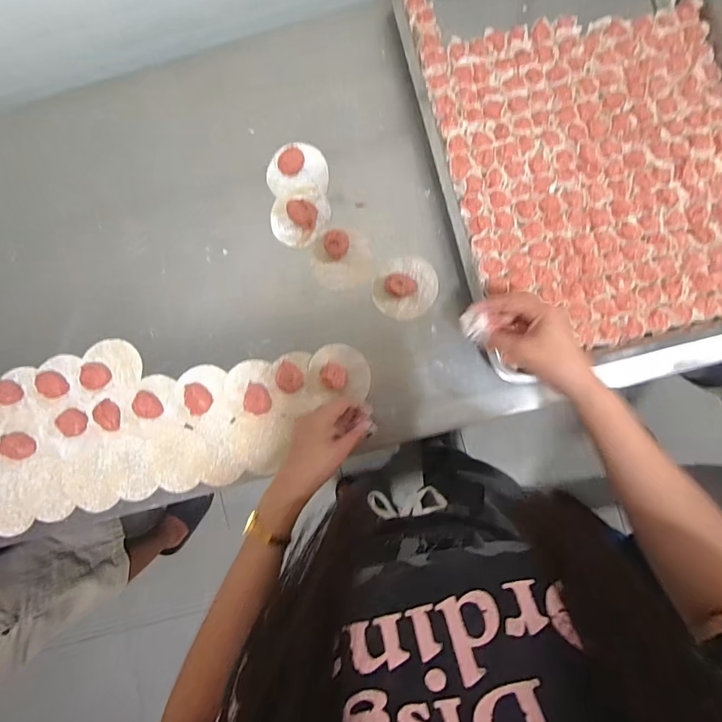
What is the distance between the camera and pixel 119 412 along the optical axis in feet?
1.866

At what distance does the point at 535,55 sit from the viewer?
21.15 inches

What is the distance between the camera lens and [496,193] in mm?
532

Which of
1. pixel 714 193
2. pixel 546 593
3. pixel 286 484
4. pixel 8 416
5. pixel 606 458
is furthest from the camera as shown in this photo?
pixel 8 416

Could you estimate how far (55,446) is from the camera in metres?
0.566

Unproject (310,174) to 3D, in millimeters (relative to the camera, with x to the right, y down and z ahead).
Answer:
(-69, -255, 575)

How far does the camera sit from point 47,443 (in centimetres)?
56.8

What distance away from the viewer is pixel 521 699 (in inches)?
7.34

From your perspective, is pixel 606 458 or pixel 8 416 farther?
pixel 8 416

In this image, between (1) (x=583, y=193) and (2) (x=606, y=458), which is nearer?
(2) (x=606, y=458)

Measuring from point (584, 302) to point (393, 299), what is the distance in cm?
23.5

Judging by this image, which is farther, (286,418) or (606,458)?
(286,418)

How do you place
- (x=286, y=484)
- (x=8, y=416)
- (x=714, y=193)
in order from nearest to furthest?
(x=286, y=484) < (x=714, y=193) < (x=8, y=416)

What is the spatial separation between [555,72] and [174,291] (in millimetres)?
574

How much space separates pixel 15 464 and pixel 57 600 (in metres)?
0.444

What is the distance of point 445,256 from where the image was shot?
1.843 ft

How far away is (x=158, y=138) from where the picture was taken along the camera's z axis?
1.973 ft

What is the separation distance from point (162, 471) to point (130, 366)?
0.489 ft

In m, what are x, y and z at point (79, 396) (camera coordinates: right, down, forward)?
(-0.384, 0.049, 0.574)

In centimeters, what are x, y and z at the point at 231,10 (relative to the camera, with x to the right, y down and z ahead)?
(-19.4, -52.5, 63.0)

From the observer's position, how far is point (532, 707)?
183 millimetres

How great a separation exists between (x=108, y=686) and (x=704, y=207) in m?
2.555

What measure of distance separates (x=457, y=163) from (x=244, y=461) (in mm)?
474
